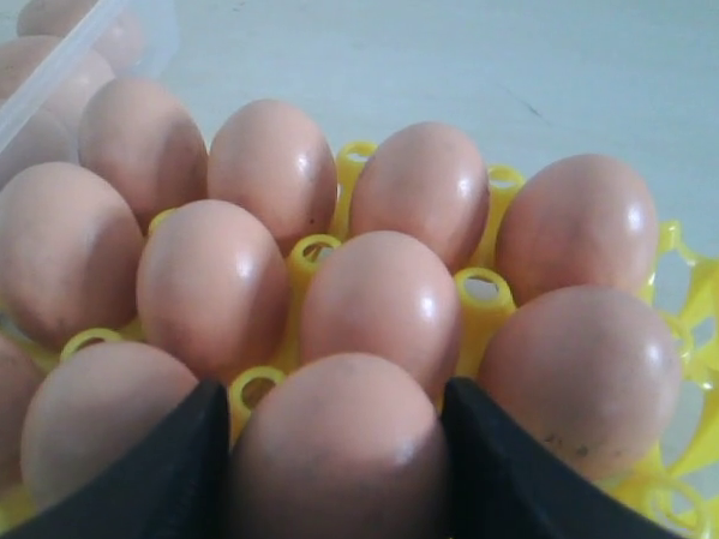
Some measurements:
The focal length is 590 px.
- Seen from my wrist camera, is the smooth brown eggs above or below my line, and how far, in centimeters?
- 1.6 centimetres up
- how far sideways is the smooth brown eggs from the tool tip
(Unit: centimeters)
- 1.0 centimetres to the right
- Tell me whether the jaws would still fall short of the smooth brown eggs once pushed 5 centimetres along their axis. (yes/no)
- No
